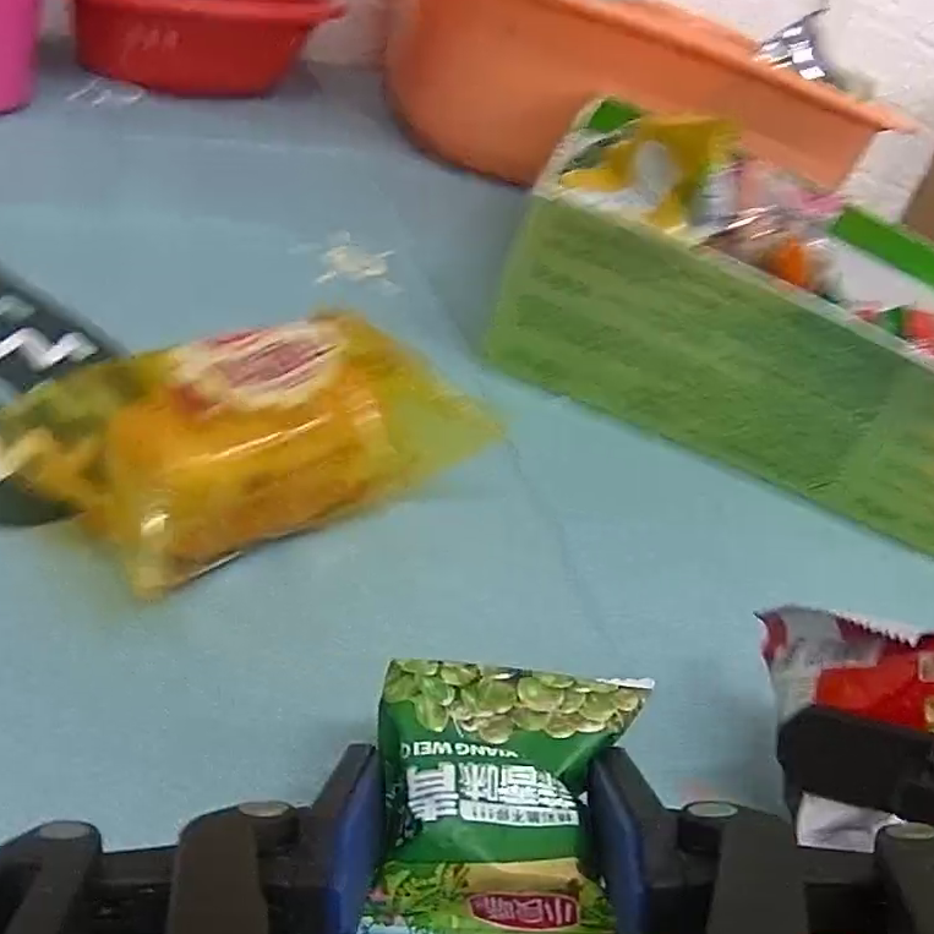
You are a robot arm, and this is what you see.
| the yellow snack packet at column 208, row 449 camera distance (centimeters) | 17.8 |
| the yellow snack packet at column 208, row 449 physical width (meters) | 0.048 |
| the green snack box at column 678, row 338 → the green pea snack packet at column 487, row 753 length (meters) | 0.185 |
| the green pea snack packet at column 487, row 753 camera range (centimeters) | 14.0 |
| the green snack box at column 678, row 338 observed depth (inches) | 11.1 |
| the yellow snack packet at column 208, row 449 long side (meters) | 0.091 |
